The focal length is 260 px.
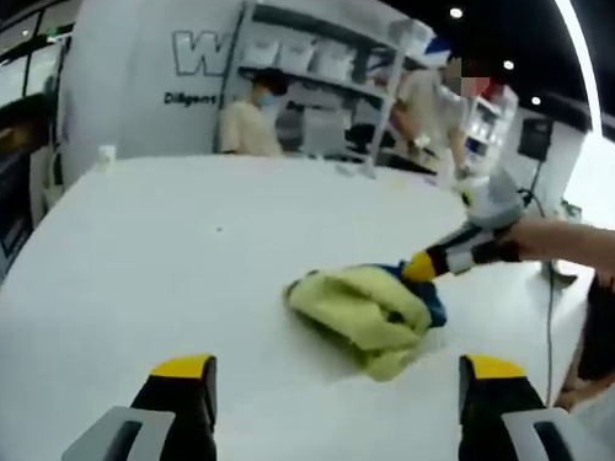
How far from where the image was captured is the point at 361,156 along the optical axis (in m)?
2.297

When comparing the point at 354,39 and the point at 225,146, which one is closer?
the point at 225,146

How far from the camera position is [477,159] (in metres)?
3.687

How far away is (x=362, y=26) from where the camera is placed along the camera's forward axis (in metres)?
2.334

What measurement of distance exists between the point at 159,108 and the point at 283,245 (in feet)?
7.898

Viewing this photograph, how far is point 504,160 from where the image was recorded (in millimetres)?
3916

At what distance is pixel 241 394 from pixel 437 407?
22.7cm

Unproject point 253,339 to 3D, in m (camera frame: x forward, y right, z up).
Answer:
(0.295, -0.068, -0.131)

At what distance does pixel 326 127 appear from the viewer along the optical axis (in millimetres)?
2165

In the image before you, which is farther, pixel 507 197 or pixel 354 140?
pixel 354 140

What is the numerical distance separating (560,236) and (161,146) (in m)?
2.800

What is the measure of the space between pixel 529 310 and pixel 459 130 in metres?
1.354

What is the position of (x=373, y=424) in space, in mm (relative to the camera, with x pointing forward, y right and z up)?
(212, 63, -203)

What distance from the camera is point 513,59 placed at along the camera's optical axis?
273.6cm

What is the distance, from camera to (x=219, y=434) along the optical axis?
0.593 ft

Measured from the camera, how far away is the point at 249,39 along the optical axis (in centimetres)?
165.3

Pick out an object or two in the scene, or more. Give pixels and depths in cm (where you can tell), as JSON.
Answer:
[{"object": "small cup", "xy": [105, 156]}, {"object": "crumpled garment", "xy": [359, 309], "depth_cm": 28.2}, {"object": "white table", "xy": [161, 256], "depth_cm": 39.6}]

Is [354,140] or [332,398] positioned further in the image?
[354,140]
